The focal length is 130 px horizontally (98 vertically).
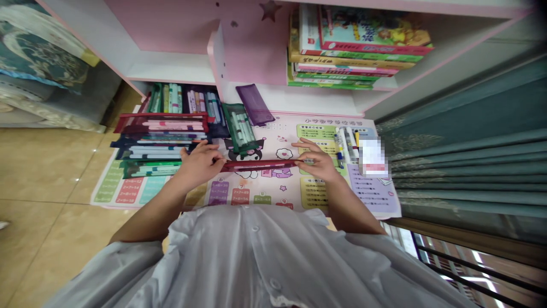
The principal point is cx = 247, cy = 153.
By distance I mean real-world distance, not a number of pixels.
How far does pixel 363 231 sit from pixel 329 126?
0.381m

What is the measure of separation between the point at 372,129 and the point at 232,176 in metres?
0.519

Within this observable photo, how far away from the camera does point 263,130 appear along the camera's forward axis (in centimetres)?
43.0

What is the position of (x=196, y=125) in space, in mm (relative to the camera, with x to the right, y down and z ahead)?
(-131, -96, 343)

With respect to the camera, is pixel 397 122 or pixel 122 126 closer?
pixel 122 126

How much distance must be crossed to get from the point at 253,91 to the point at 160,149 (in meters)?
0.401

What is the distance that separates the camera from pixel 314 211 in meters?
0.260

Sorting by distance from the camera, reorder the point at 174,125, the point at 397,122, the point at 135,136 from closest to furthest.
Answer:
the point at 174,125
the point at 135,136
the point at 397,122

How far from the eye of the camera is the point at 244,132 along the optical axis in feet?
1.315

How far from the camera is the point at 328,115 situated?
0.467m

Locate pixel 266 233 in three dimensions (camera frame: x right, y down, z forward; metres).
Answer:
(0.030, 0.158, 0.199)

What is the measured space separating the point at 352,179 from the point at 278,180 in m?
0.222

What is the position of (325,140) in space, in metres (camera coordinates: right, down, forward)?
(0.254, -0.059, 0.429)

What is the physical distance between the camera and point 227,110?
42.8 centimetres

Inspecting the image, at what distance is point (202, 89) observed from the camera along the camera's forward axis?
42.9 centimetres

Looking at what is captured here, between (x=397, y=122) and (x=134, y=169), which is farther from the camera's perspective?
(x=397, y=122)

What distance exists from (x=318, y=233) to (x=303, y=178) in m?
0.197

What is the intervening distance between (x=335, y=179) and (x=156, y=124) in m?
0.463

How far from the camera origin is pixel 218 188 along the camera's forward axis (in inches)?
14.22

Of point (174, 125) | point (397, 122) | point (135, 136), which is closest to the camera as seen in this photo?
point (174, 125)

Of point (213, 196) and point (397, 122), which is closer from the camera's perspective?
point (213, 196)

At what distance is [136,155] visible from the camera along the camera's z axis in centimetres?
33.3

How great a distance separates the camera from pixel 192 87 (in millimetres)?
414
